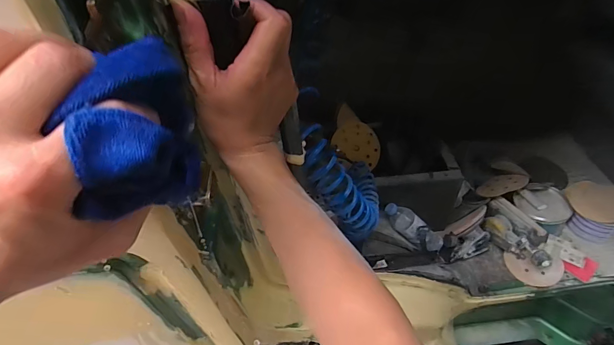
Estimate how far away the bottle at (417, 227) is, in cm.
91.1
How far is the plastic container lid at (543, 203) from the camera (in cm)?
101.1
